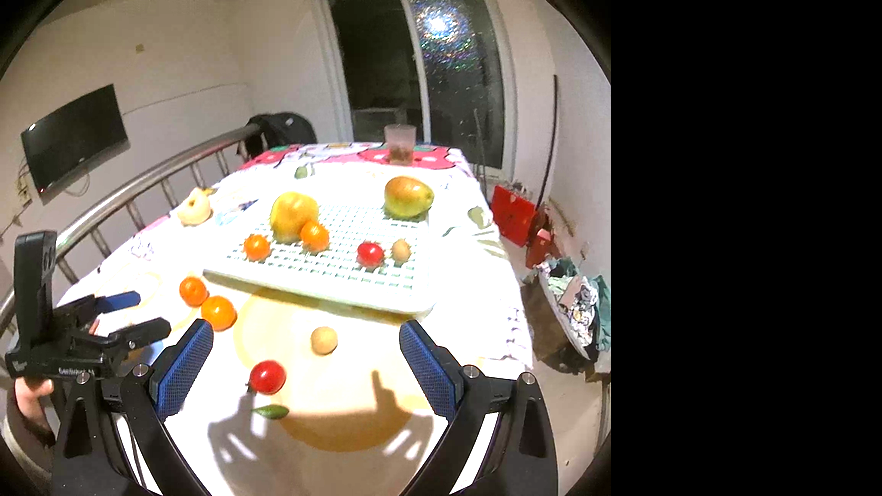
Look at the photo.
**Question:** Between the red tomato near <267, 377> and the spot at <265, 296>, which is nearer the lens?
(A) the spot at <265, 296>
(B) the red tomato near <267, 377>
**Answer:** B

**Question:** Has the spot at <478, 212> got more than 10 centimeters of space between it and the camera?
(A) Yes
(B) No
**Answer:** A

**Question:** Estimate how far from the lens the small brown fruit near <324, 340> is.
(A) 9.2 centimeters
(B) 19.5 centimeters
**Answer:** B

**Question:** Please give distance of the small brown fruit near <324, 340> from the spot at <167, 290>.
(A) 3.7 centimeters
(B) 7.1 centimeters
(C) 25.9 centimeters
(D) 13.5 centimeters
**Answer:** C

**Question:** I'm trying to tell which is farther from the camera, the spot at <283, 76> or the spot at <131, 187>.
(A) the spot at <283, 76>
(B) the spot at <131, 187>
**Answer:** A

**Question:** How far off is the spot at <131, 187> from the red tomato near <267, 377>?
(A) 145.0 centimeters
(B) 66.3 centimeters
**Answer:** B

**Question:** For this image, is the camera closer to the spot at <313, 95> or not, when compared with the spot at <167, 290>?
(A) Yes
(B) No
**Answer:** B

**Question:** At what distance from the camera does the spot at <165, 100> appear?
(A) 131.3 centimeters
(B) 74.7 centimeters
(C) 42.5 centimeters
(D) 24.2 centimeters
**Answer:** A

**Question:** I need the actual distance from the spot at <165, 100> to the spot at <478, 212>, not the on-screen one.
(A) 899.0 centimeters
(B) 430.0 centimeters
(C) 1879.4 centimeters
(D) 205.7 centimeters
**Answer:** D

